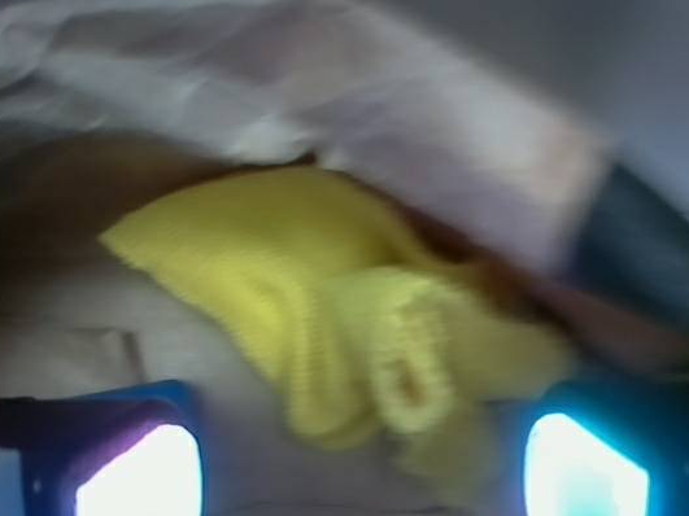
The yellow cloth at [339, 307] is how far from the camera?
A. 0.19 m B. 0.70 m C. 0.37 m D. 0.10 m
D.

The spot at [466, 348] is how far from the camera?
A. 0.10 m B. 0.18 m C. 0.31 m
A.

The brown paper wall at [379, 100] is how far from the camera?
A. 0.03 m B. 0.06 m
B.

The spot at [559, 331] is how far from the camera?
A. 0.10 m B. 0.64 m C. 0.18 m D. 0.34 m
A.

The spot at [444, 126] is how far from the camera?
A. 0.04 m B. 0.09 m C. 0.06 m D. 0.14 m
C.

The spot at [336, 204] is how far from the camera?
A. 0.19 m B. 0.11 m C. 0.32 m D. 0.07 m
B.

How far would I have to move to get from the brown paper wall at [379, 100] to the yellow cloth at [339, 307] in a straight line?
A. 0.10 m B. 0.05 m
B.

